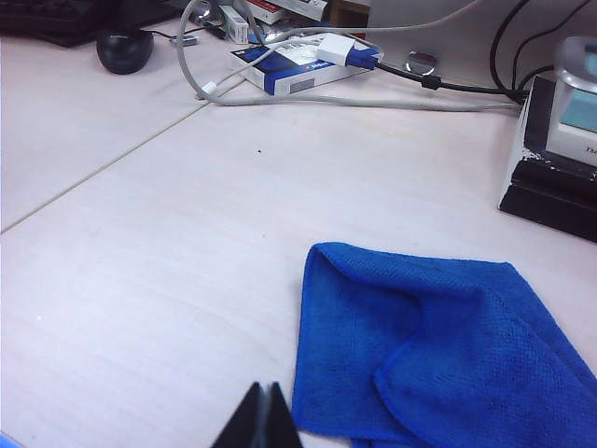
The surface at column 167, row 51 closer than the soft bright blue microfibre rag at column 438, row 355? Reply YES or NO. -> NO
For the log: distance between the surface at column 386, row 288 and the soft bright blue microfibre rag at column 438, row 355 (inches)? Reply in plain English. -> The surface at column 386, row 288 and the soft bright blue microfibre rag at column 438, row 355 are 2.0 inches apart.
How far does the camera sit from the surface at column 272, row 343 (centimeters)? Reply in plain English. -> Looking through the camera, the surface at column 272, row 343 is about 25.6 centimeters away.
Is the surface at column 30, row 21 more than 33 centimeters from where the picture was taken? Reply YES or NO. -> YES
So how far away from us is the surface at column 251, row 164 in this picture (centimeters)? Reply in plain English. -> The estimated depth of the surface at column 251, row 164 from the camera is 39.7 centimeters.
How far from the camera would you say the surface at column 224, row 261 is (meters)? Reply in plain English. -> The surface at column 224, row 261 has a depth from the camera of 0.302 meters.
